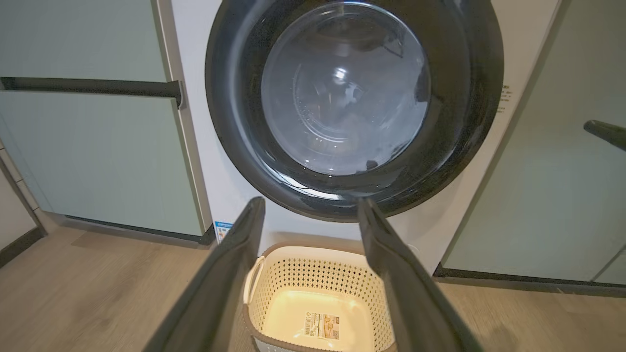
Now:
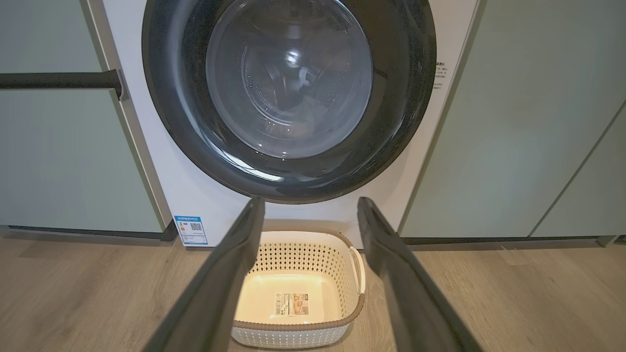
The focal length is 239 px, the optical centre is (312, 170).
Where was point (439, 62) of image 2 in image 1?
[504, 85]
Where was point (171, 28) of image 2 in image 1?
[233, 44]
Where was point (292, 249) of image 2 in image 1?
[326, 267]
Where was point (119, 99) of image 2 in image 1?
[178, 107]
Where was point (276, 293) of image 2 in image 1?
[306, 312]
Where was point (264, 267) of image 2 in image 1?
[296, 282]
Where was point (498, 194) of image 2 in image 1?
[560, 231]
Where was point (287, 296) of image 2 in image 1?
[318, 316]
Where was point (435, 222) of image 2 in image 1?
[485, 255]
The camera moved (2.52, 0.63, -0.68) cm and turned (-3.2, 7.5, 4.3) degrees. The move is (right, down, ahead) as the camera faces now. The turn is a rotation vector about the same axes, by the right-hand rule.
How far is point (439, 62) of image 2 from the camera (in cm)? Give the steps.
Same point in image 1: (504, 85)
Lens distortion: too large to triangulate
Estimated depth ≈ 41.4 cm
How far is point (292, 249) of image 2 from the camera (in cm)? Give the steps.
Same point in image 1: (326, 267)
Lens distortion: small
Corrected for the turn = (326, 267) rotated by (3.2, -7.5, -4.3) degrees = (301, 252)
Parallax in x = 301 - 292 = 9 px, too small to triangulate
Estimated depth ≈ 62.4 cm
